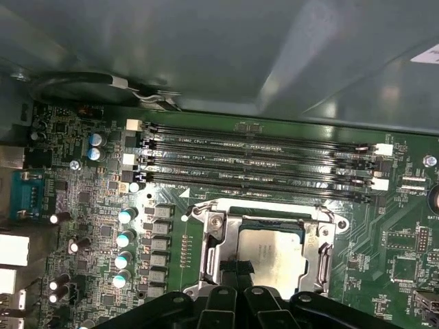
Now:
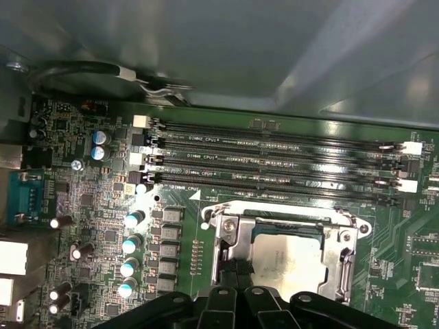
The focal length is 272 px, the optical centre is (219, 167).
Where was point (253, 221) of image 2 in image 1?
[240, 219]
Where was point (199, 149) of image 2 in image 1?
[188, 150]
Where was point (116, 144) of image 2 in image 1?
[111, 145]
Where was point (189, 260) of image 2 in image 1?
[179, 254]
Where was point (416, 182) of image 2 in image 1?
[387, 181]
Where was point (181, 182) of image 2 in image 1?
[171, 181]
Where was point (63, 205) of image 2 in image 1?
[62, 202]
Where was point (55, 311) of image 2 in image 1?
[54, 300]
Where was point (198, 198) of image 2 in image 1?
[187, 196]
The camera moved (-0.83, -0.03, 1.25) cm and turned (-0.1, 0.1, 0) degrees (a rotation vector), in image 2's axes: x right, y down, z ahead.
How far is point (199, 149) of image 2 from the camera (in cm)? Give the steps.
Match in image 1: (188, 150)
Lens distortion: small
Corrected for the turn = (188, 150) rotated by (0.1, -0.1, 0) degrees = (188, 150)
Parallax in x = 188 − 199 = -11 px
Pixels from centre = 188 − 219 = -31 px
Depth = (focal length × move right − pixels from centre × move ahead) / parallax = (272 × (-0.83) − (-31) × 1.25) / (-11) = (-225.76 − (-38.75)) / (-11) = -187.01 / (-11) = 17.0 cm
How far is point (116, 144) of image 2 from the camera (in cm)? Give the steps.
Match in image 1: (111, 145)
Lens distortion: small
Corrected for the turn = (111, 145) rotated by (0.1, -0.1, 0) degrees = (110, 145)
Parallax in x = 110 − 116 = -6 px, too small to triangulate
Depth by eye ≈ 16.6 cm
